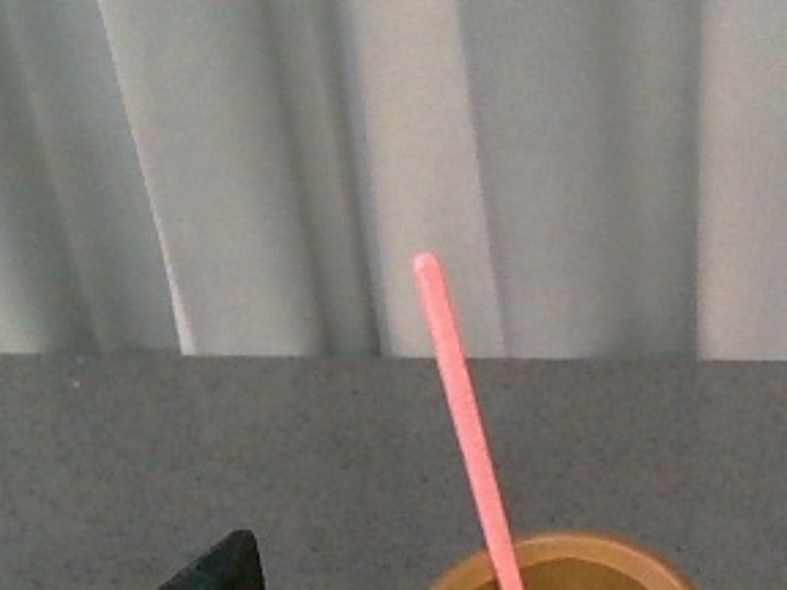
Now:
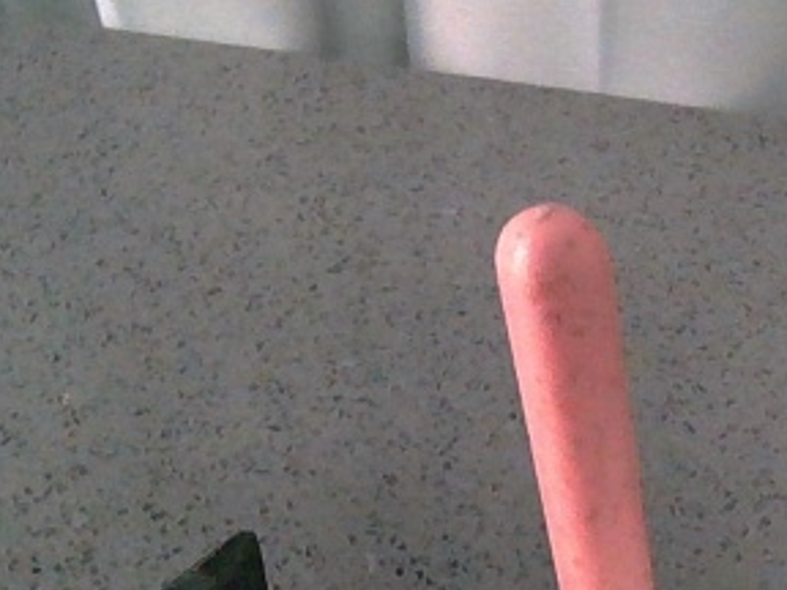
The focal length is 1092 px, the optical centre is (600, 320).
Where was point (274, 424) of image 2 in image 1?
[317, 548]
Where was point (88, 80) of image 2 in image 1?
[178, 384]
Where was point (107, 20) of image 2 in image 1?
[186, 350]
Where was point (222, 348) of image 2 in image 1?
[281, 514]
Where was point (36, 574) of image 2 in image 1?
out of view
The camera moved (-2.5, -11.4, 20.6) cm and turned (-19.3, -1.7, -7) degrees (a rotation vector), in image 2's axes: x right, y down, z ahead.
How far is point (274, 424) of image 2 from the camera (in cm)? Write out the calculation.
Same point in image 1: (317, 548)
Lens distortion: small
Corrected for the turn = (317, 548) rotated by (19.3, 1.7, 7) degrees = (351, 143)
Shift in y = 143 - 424 = -281 px
Pixels from centre = 143 - 320 = -177 px
Depth = (focal length * move down - pixels from centre * move ahead) / shift = (1092 * (-11.4) - (-177) * 20.6) / (-281) = (-12448.8 - (-3646.2)) / (-281) = -8802.6 / (-281) = 31.3 cm
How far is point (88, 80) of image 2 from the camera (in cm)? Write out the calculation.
Same point in image 1: (178, 384)
Lens distortion: small
Corrected for the turn = (178, 384) rotated by (19.3, 1.7, 7) degrees = (215, -43)
Shift in x = 215 - 88 = 127 px
Pixels from centre = 215 - 600 = -385 px
Depth = (focal length * move right - pixels from centre * move ahead) / shift = (1092 * (-2.5) - (-385) * 20.6) / 127 = (-2730 - (-7931)) / 127 = 5201 / 127 = 41.0 cm
